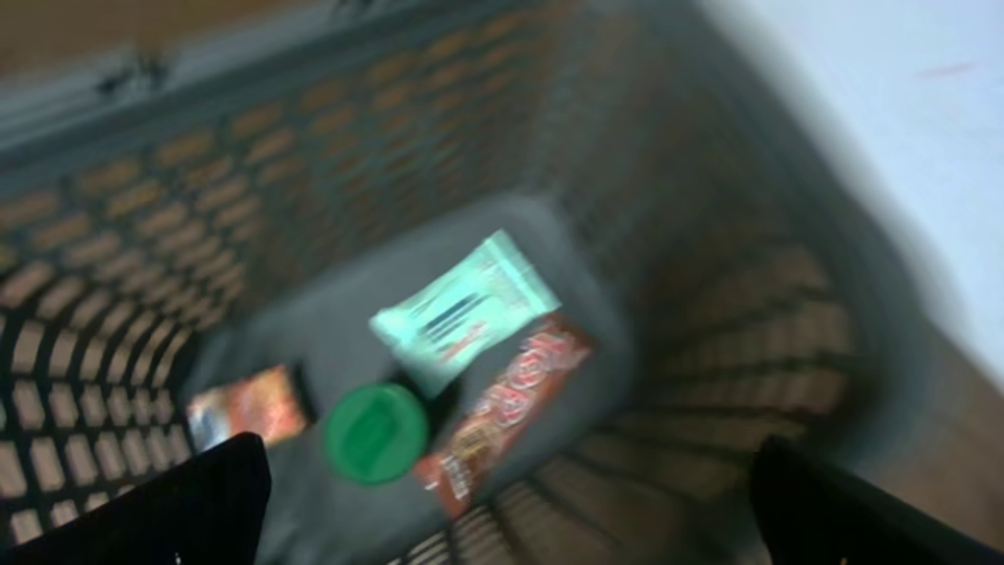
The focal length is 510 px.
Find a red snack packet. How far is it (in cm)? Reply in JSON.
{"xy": [451, 471], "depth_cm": 40.1}
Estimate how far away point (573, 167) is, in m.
0.448
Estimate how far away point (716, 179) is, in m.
0.322
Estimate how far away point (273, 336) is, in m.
0.427
